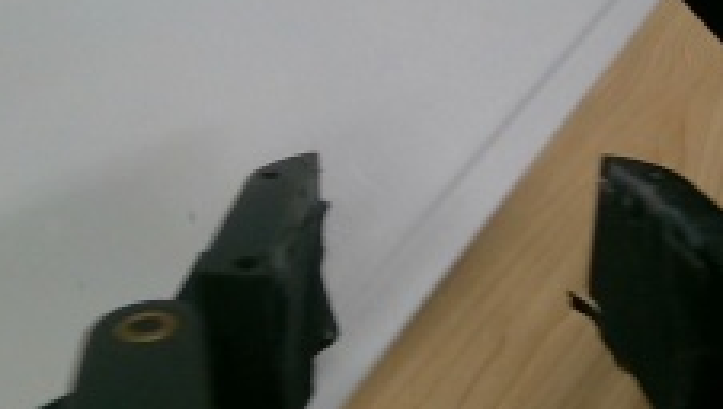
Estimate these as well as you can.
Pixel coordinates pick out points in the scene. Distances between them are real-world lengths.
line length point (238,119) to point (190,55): 1.5 centimeters
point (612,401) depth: 34.1 centimeters
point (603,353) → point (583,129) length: 13.9 centimeters
